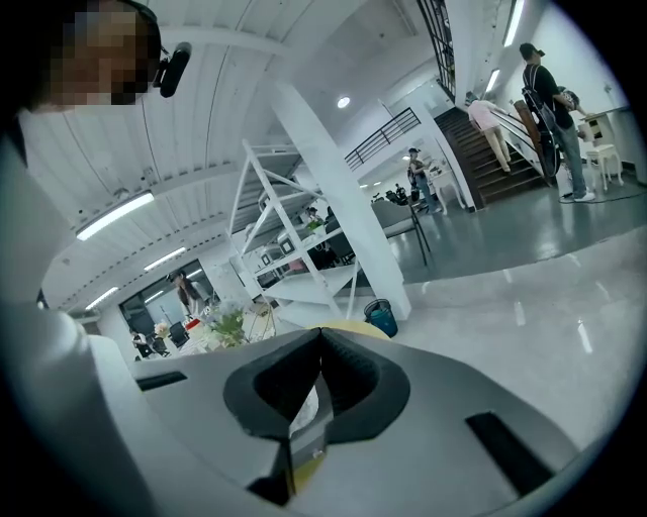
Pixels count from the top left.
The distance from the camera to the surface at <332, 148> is 1.15 m.
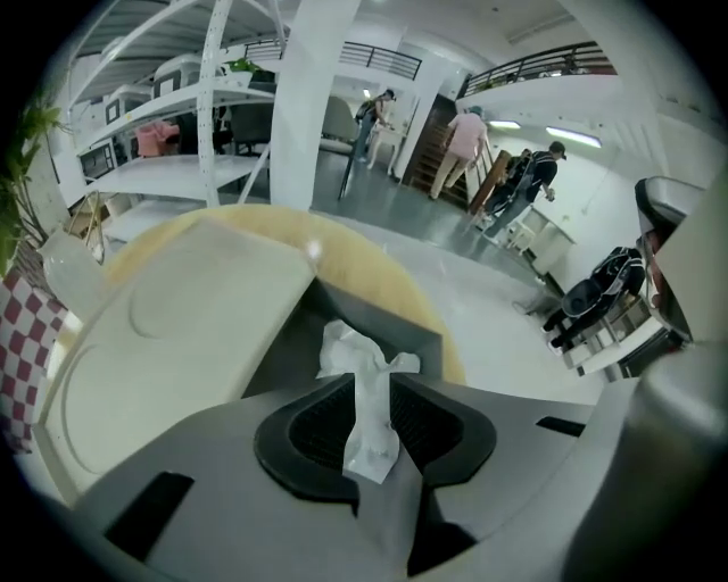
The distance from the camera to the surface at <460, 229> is 1.91 m.
